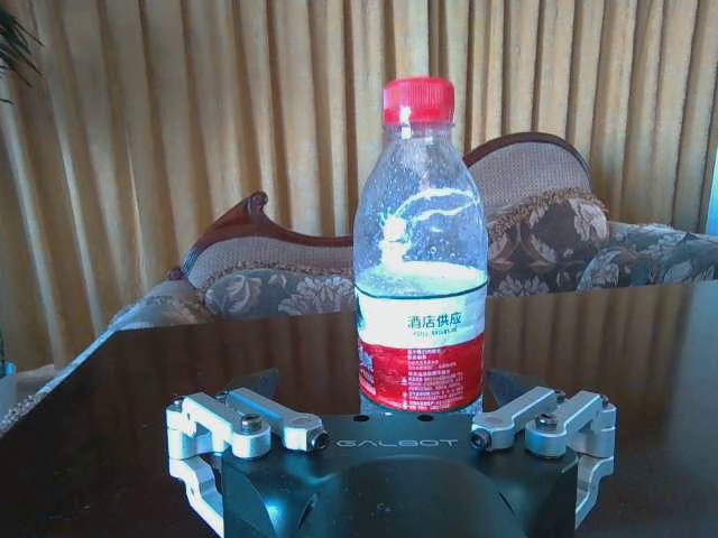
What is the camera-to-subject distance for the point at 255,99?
6.696 feet

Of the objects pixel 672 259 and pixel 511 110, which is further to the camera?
pixel 511 110

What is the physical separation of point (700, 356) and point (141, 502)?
1.470ft

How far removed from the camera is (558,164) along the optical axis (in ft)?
5.687

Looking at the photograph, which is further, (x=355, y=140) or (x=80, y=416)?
(x=355, y=140)

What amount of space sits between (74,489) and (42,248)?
2.201m

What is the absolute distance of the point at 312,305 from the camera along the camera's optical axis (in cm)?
142.7

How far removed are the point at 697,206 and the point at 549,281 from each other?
1665mm

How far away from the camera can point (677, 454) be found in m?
0.265

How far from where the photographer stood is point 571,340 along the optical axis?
43.2 centimetres

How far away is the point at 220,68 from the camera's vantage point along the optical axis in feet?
6.519

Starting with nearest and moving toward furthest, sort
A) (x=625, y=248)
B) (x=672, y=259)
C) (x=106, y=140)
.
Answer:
(x=672, y=259) < (x=625, y=248) < (x=106, y=140)

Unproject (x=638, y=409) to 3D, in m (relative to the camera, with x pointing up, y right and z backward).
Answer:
(-0.096, 0.198, -0.312)

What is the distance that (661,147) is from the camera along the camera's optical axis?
8.027ft

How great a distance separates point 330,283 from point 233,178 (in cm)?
93.5

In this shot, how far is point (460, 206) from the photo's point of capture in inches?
7.85

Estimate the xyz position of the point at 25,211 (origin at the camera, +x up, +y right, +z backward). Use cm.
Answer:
(28.8, -151.1, -197.4)
